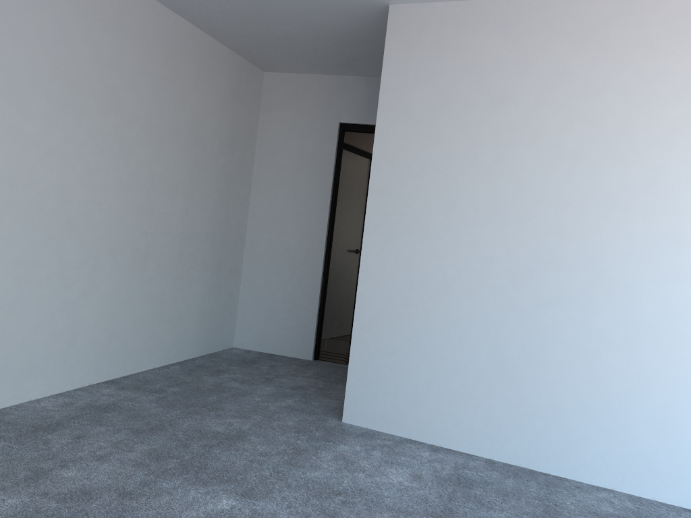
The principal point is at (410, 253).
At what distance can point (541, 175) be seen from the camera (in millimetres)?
3143

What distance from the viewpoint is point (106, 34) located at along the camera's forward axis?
3.52m

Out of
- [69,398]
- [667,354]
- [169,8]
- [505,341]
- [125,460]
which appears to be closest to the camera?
[125,460]

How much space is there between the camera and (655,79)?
9.66ft

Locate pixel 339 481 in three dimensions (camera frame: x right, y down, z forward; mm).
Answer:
(-324, 1029, 2676)

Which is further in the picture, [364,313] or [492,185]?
[364,313]

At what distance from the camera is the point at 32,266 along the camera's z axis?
319cm

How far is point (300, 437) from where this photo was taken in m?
3.19

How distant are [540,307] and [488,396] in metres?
0.56

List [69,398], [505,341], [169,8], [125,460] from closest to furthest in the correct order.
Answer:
[125,460]
[505,341]
[69,398]
[169,8]

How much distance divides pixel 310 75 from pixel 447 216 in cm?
257

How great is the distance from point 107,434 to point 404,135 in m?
2.21

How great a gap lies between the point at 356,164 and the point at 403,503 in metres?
4.55

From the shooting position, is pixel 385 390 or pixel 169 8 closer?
pixel 385 390

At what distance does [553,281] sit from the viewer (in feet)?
10.2

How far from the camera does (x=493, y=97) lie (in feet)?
10.7

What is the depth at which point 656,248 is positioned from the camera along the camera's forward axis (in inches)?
115

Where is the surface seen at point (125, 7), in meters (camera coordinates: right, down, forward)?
(-1.75, -1.50, 3.63)

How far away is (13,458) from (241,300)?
2.87 meters

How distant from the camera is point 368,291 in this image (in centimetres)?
351

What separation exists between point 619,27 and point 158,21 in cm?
291

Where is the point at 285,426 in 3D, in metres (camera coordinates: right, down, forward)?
(-0.71, 0.98, 3.34)
